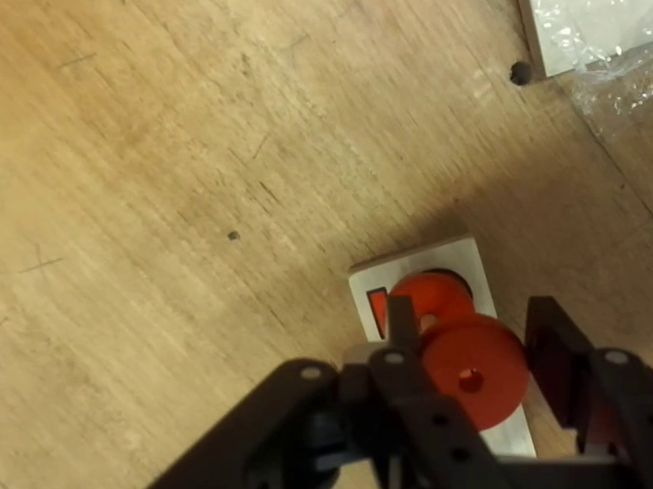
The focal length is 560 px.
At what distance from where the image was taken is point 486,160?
224 millimetres

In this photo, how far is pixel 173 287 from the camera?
0.247m

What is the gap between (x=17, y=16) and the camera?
231mm

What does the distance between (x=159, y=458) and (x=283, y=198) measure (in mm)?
134

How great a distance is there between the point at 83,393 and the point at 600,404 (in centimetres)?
22.6

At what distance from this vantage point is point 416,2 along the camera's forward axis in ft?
0.707

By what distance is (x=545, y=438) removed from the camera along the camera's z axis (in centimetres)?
24.4

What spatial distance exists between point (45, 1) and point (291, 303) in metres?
0.152

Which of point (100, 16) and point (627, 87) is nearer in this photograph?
point (627, 87)

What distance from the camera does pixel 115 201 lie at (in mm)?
242

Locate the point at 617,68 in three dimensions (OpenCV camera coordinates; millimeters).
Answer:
(99, -60, 186)

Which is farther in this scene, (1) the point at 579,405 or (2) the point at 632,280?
(2) the point at 632,280

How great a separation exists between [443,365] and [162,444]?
0.531ft

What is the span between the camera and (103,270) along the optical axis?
24.8 cm

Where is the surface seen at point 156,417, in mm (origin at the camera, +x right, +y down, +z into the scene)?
(-76, 78, 259)

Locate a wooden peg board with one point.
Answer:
(364,282)

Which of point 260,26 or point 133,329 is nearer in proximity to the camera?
point 260,26

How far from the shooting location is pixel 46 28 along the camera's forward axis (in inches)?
9.10
